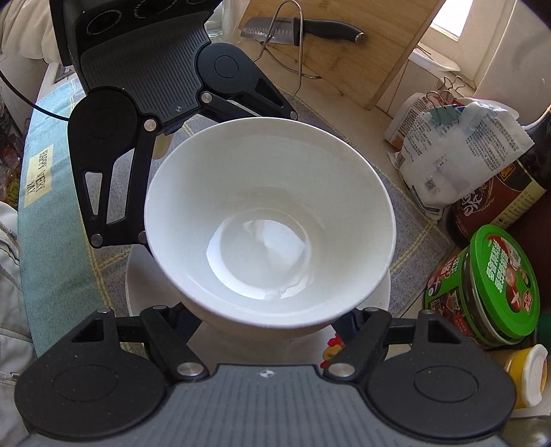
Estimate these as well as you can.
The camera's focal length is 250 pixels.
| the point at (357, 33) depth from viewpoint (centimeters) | 20.7 |
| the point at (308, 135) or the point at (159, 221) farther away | point at (308, 135) |
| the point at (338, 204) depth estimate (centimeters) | 12.3 |
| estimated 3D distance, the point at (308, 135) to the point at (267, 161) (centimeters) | 2.6 |
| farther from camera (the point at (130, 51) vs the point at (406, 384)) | point at (130, 51) |
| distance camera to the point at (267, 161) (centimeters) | 13.1 |
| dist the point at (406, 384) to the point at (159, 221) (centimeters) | 10.0 |
